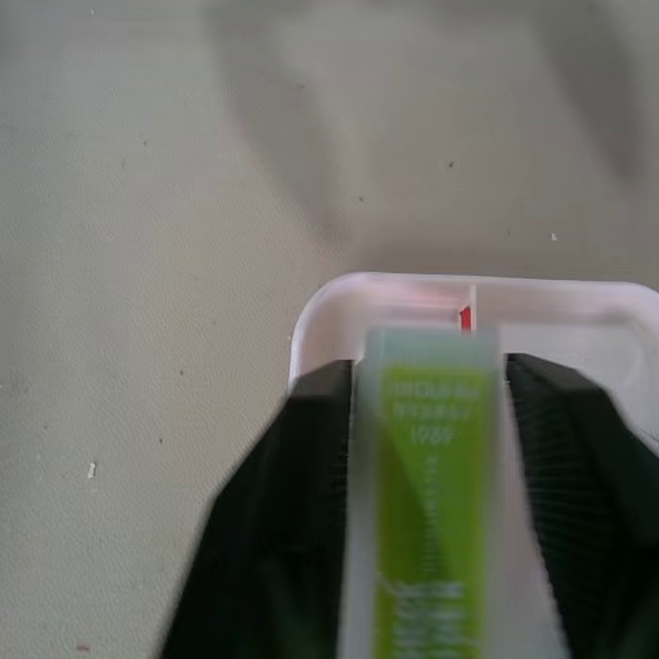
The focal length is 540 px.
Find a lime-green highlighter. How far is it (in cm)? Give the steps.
Location: (427, 523)
Edges: (375, 491), (486, 491)
Size in pixels = 486 − 375 = 111 px
True size ≈ 1.8 cm
Depth = focal length × true size / size in pixels = 540 × 1.8 / 111 = 8.8 cm
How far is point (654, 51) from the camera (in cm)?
14.2
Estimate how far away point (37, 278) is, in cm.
12.3
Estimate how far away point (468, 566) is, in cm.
8.3
